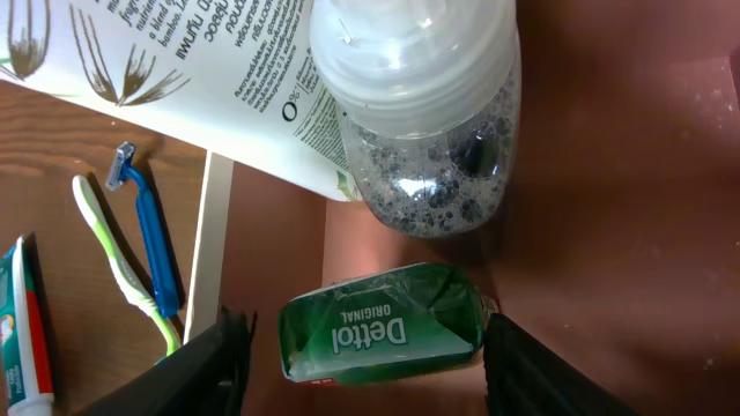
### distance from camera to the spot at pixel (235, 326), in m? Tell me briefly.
The distance between the lens and the spot at pixel (235, 326) is 0.084 metres.

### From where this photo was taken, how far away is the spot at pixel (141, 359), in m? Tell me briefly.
From where the picture was taken, the spot at pixel (141, 359) is about 0.228 metres away.

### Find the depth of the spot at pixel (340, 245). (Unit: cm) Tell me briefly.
The spot at pixel (340, 245) appears at a camera distance of 20.1 centimetres.

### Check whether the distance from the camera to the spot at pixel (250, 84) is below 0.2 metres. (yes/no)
Yes

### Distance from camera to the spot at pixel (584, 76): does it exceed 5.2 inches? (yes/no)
Yes

